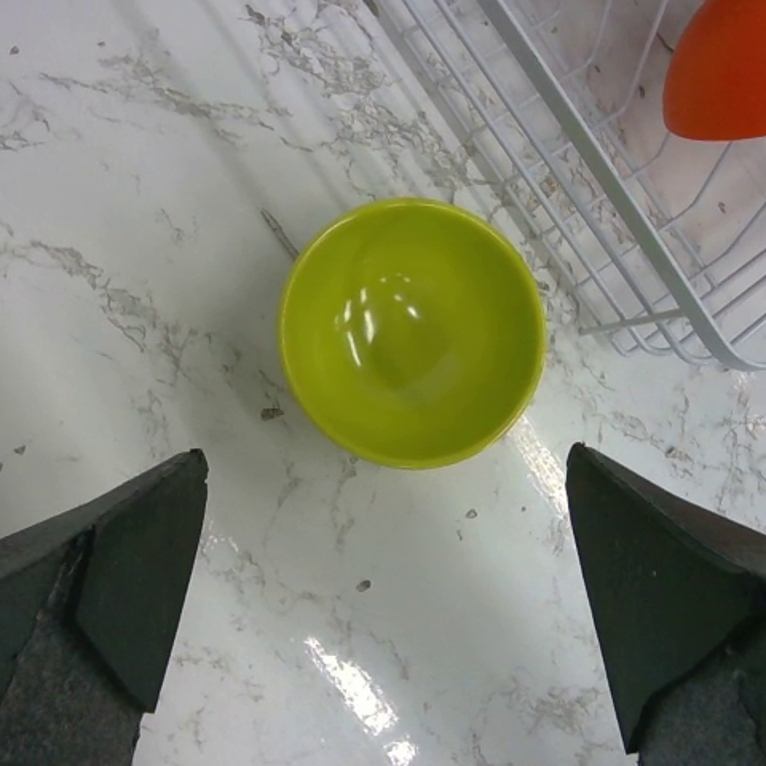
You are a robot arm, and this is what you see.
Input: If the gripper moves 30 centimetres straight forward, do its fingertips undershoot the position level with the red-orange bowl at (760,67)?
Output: No.
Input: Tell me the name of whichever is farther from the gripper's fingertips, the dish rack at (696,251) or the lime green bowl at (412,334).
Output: The dish rack.
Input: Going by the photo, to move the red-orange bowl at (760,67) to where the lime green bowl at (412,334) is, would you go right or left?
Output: Left.
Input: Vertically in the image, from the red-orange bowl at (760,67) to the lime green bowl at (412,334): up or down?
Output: Down.
